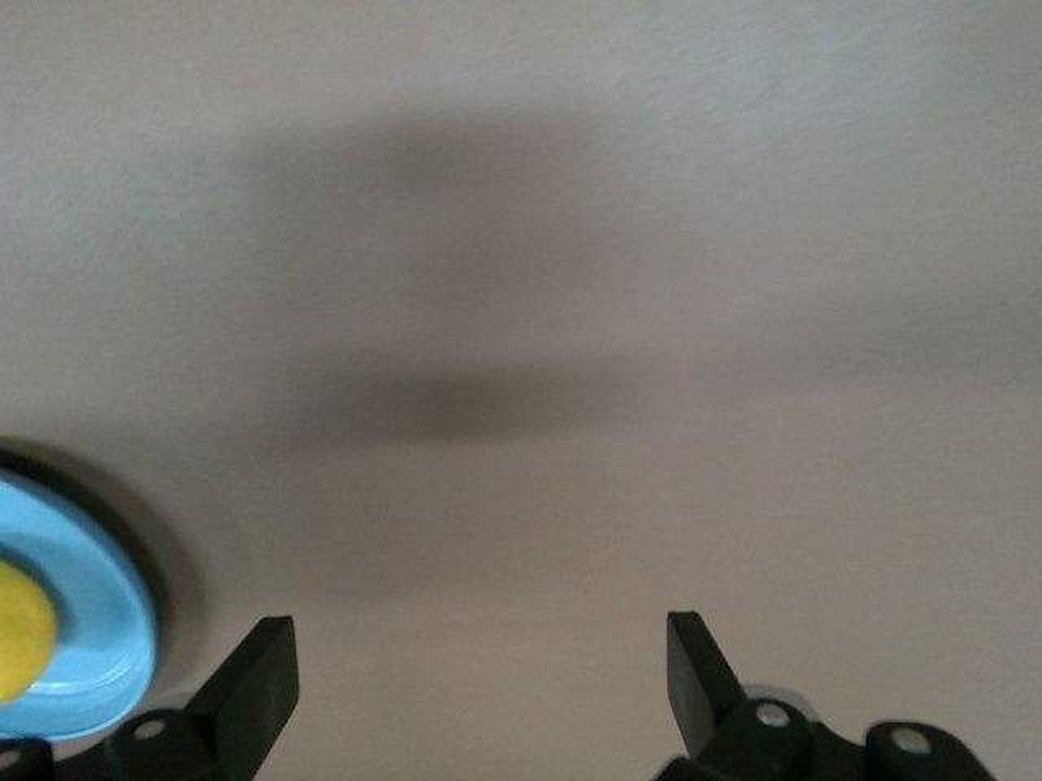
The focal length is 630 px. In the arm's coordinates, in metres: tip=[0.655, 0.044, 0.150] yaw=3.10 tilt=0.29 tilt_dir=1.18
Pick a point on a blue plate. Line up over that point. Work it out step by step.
Blue plate: pixel (95, 679)
Where the gripper would land: (530, 396)
Offset right in the image ≈ -0.268 m
Offset up in the image ≈ -0.187 m
Image right, in the arm's axes = (cos(yaw), sin(yaw)) = (cos(3.10), sin(3.10)) = (-0.999, 0.042)
Image up, in the arm's axes = (-sin(yaw), cos(yaw)) = (-0.042, -0.999)
Move = offset right · image right + offset up · image up = -0.268 · (-0.999, 0.042) + (-0.187) · (-0.042, -0.999) = (0.276, 0.176) m
Goal = tip + move = (0.655, 0.044) + (0.276, 0.176) = (0.931, 0.220) m
Distance to move = √(0.276² + 0.176²) = 0.327 m
Lined up to begin with (within 0.02 m)? 0.327 ≥ 0.02, so no
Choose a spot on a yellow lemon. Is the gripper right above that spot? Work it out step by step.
Yellow lemon: pixel (26, 610)
Where the gripper would land: (530, 396)
Offset right in the image ≈ -0.271 m
Offset up in the image ≈ -0.115 m
Image right, in the arm's axes = (cos(yaw), sin(yaw)) = (cos(3.10), sin(3.10)) = (-0.999, 0.042)
Image up, in the arm's axes = (-sin(yaw), cos(yaw)) = (-0.042, -0.999)
Move = offset right · image right + offset up · image up = -0.271 · (-0.999, 0.042) + (-0.115) · (-0.042, -0.999) = (0.276, 0.104) m
Goal = tip + move = (0.655, 0.044) + (0.276, 0.104) = (0.931, 0.148) m
Distance to move = √(0.276² + 0.104²) = 0.295 m
Lined up (within 0.02 m)? 0.295 ≥ 0.02, so no
